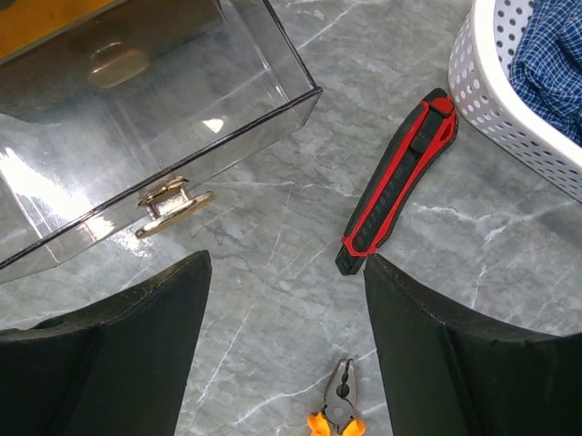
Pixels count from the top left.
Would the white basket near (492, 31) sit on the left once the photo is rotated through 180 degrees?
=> yes
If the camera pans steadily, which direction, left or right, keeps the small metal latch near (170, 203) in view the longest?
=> left
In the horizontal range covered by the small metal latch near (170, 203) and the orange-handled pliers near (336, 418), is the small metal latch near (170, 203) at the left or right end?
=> left
